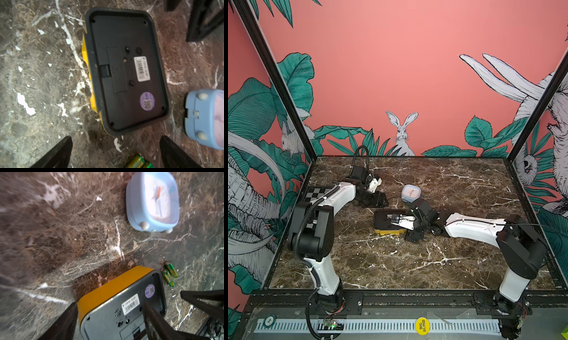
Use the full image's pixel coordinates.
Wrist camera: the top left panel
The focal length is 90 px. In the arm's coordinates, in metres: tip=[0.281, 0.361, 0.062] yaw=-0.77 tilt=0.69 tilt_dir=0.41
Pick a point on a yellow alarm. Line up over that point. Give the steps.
Yellow alarm: pixel (127, 70)
Where the gripper would land: (113, 136)
Error right in the picture ≈ 0.020 m
Error up in the picture ≈ 0.075 m
Picture right, in the arm's axes = (cos(yaw), sin(yaw)) = (cos(-0.77), sin(-0.77)) = (0.718, -0.696)
Picture up, in the arm's axes = (-sin(yaw), cos(yaw)) = (0.696, 0.718)
Move = error right × picture right + error up × picture up = 0.020 × (0.718, -0.696) + 0.075 × (0.696, 0.718) = (0.067, 0.040) m
New position = tip + move = (0.281, 0.361) + (0.067, 0.040) = (0.348, 0.401) m
Length of the move = √(0.067² + 0.040²) = 0.078 m
Lined up before moving (within 0.02 m)? 0.078 ≥ 0.02, so no
